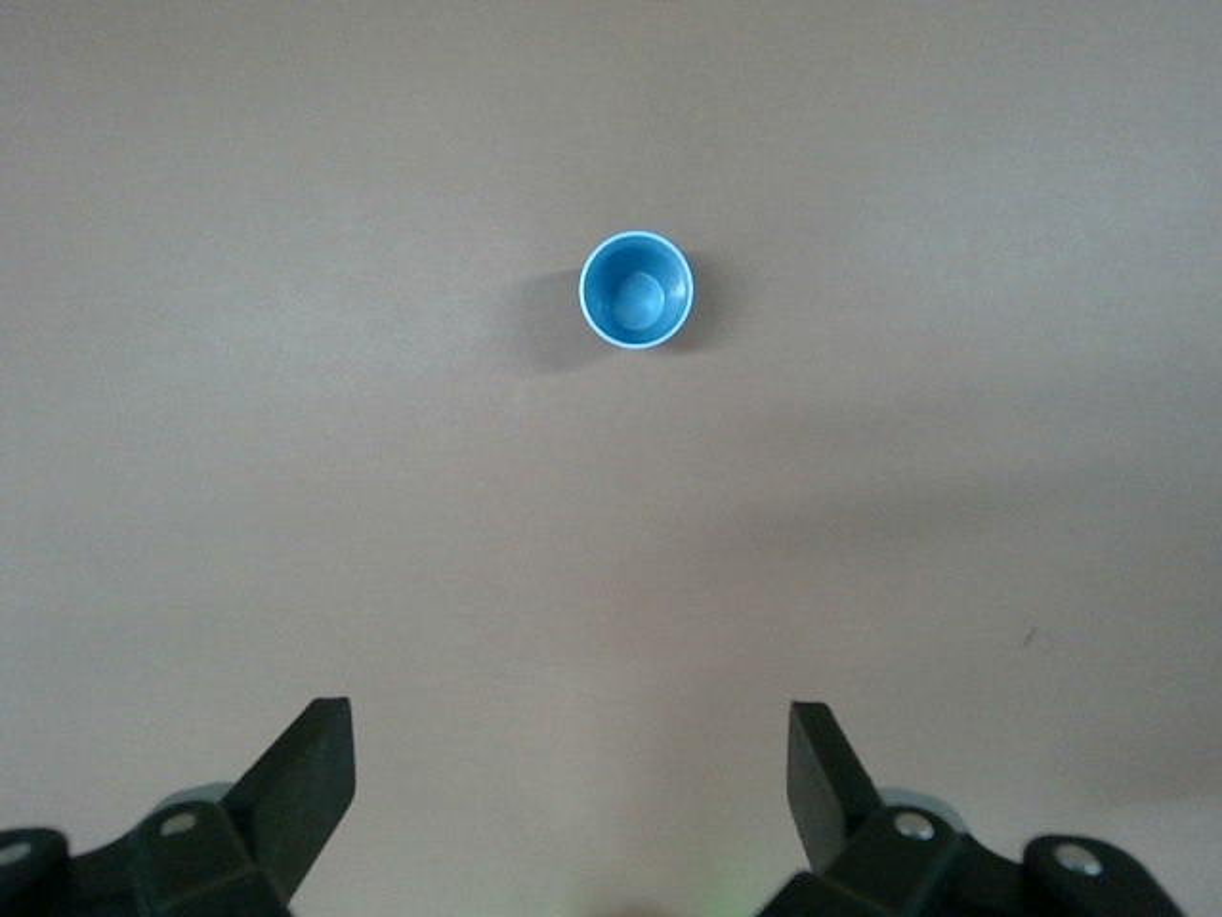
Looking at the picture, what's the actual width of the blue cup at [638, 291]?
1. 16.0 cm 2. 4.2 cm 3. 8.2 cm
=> 3. 8.2 cm
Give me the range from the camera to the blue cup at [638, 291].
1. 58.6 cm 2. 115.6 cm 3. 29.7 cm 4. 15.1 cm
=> 1. 58.6 cm
